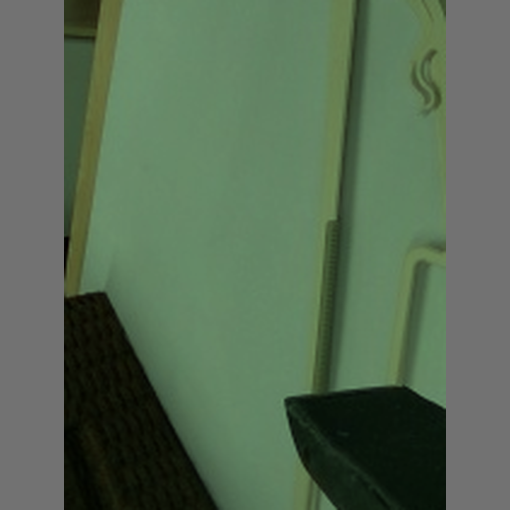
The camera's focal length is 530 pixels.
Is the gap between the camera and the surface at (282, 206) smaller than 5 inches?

no

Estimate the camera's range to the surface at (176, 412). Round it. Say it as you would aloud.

nineteen inches

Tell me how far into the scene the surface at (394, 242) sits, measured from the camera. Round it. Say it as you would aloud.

ten inches

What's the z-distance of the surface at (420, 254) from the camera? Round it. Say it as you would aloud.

nine inches

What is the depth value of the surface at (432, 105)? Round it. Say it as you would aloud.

nine inches

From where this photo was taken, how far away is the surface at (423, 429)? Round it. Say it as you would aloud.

three inches

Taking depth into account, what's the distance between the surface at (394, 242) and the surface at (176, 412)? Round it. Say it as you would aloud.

twelve inches

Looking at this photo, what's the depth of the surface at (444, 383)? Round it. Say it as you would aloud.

ten inches

